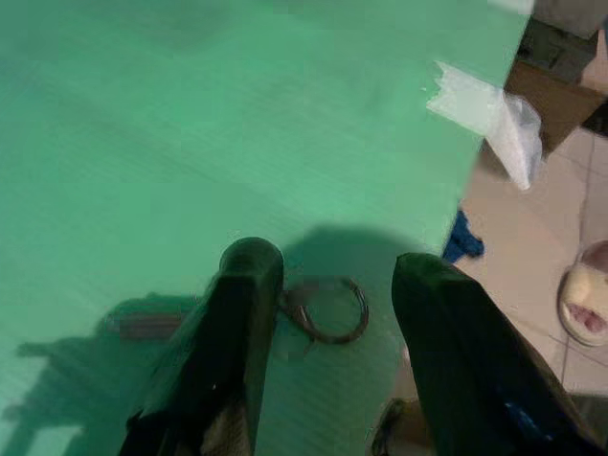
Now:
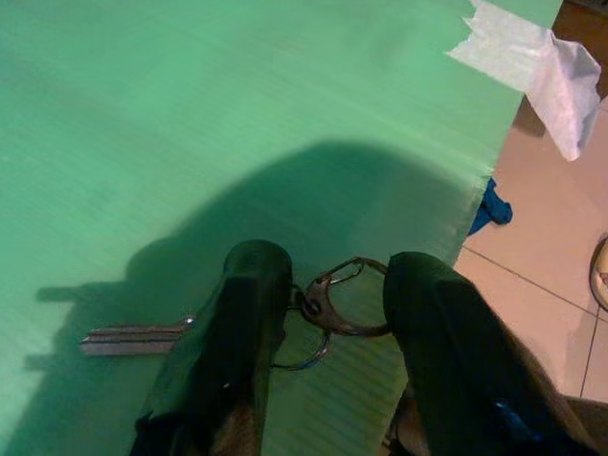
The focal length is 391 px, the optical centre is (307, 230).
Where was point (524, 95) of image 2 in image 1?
[484, 138]
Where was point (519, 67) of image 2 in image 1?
[479, 116]
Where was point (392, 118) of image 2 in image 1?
[383, 154]
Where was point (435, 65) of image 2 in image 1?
[414, 114]
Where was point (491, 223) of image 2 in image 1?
[465, 256]
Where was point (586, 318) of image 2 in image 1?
[557, 346]
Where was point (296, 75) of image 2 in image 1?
[306, 120]
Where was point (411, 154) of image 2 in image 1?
[399, 182]
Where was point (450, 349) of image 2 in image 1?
on the gripper
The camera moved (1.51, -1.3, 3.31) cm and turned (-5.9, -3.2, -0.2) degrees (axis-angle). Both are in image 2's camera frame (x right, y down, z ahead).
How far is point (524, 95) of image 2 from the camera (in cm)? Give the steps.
Match in image 1: (484, 138)
Lens distortion: small
Corrected for the turn = (484, 138) rotated by (5.9, 3.2, 0.2) degrees = (517, 92)
Disparity in x = 517 - 524 = -7 px, too small to triangulate
Depth by eye ≈ 16.2 cm
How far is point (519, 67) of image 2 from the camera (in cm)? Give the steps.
Match in image 1: (479, 116)
Lens distortion: small
Corrected for the turn = (479, 116) rotated by (5.9, 3.2, 0.2) degrees = (513, 68)
Disparity in x = 513 - 519 = -6 px, too small to triangulate
Depth by eye ≈ 16.8 cm
